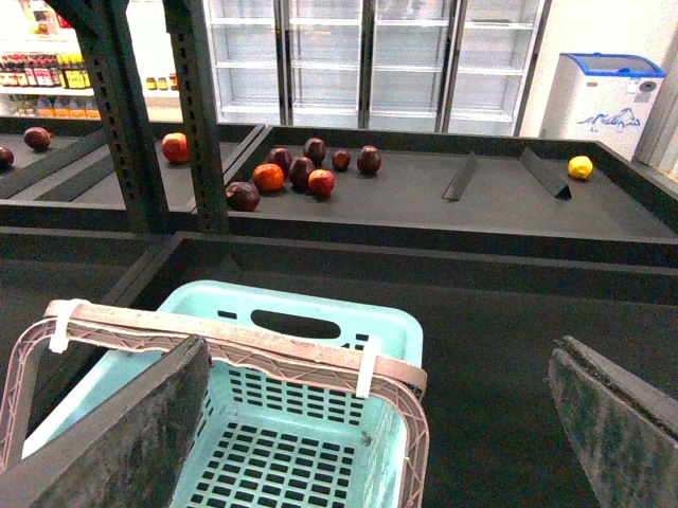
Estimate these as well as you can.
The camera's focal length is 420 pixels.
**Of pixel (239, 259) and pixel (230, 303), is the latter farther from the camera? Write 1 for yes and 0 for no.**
0

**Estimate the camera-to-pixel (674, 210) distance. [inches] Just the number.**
41.7

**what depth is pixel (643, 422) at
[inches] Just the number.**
2.8

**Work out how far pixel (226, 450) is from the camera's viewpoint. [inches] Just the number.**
20.0

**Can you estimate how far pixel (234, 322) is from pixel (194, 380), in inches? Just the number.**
16.9

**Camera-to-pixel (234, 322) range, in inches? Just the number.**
20.0

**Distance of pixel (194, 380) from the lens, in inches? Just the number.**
3.6

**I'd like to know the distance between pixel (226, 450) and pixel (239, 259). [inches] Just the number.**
15.7

